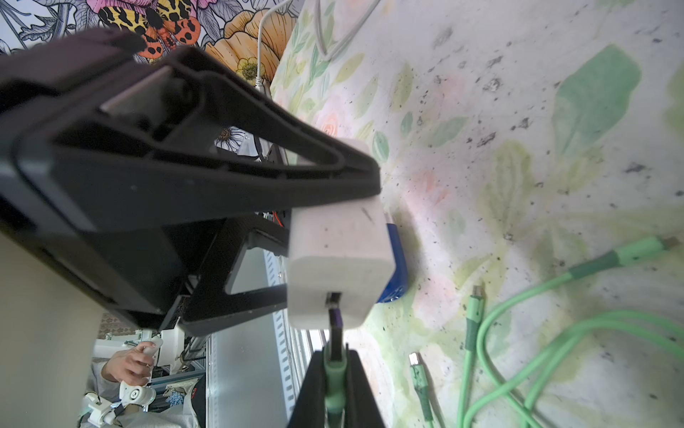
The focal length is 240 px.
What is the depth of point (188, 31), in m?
0.463
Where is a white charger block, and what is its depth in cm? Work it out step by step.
Position in the image: (340, 257)
Edge pixels: (287, 263), (394, 261)
Size in pixels = sqrt((394 - 287)**2 + (263 - 261)**2) = 107 px
Actual size ~ 3.1 cm
Distance = focal length * actual size / size in pixels = 240 * 3.1 / 107 = 7.0 cm
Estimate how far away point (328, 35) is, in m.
0.361
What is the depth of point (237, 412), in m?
0.437
